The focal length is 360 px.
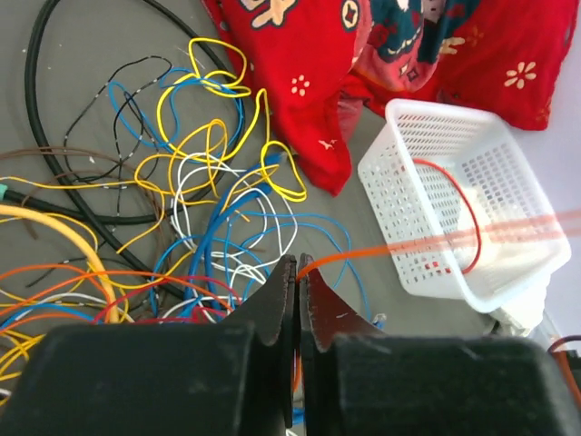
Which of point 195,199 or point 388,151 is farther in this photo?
point 388,151

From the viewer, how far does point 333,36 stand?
40.2cm

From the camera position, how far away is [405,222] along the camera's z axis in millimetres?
428

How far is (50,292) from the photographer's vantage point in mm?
239

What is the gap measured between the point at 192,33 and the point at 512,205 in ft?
1.872

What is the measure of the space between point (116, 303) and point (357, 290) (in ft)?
0.859

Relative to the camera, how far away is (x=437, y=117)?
498 mm

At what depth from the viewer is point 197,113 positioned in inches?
14.65

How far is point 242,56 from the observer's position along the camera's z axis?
16.11 inches

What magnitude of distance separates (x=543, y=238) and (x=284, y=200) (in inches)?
18.27

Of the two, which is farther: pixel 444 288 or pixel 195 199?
pixel 444 288

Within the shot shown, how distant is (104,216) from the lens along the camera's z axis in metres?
0.275

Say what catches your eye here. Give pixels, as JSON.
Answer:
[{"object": "red cable", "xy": [462, 194]}, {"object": "thin orange cable", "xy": [399, 247]}]

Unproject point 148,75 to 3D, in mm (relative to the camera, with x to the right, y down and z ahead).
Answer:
(-147, -143, 353)

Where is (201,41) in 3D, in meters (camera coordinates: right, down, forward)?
(-0.109, -0.207, 0.411)

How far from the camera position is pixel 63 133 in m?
0.284

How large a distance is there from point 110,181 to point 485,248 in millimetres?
580

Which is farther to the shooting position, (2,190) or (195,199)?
(195,199)
